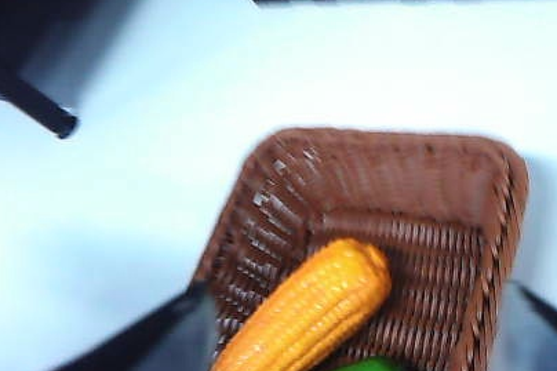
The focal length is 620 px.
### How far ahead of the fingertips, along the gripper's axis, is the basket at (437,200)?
The axial distance from the jaws to the basket at (437,200) is 25.6cm.

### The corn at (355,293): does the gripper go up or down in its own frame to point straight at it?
In gripper coordinates, pointing straight at the corn at (355,293) requires the gripper to move down.

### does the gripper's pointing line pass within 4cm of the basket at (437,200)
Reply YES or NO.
NO.

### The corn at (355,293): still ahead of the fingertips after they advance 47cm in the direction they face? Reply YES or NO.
NO.

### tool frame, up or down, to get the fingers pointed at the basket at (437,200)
In the tool frame, the vertical direction toward the basket at (437,200) is down.

